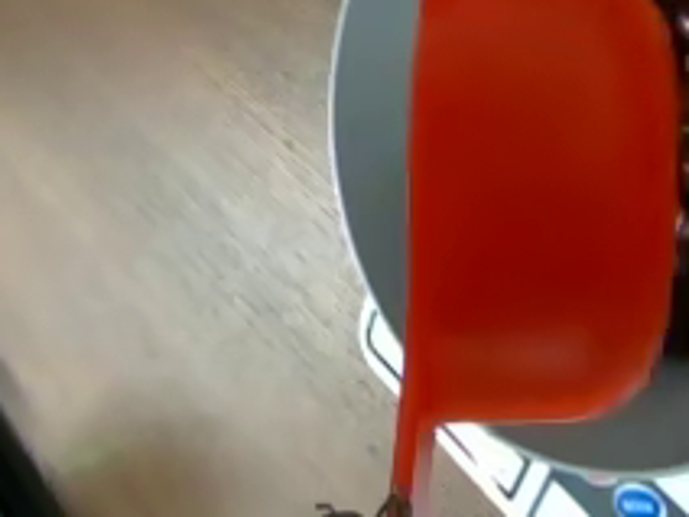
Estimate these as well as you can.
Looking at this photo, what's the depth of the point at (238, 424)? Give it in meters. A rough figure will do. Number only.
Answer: 0.40
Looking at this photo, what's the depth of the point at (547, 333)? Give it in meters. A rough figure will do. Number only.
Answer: 0.10
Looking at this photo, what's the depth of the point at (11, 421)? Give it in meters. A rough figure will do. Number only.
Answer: 0.56
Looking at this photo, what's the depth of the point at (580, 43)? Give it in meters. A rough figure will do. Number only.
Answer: 0.10
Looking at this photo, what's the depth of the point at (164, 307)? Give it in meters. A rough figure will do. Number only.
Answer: 0.44
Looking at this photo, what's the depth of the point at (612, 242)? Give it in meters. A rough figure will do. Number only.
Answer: 0.10
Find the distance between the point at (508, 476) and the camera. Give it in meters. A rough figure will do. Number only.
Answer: 0.29
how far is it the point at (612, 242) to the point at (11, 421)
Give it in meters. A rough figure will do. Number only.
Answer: 0.51
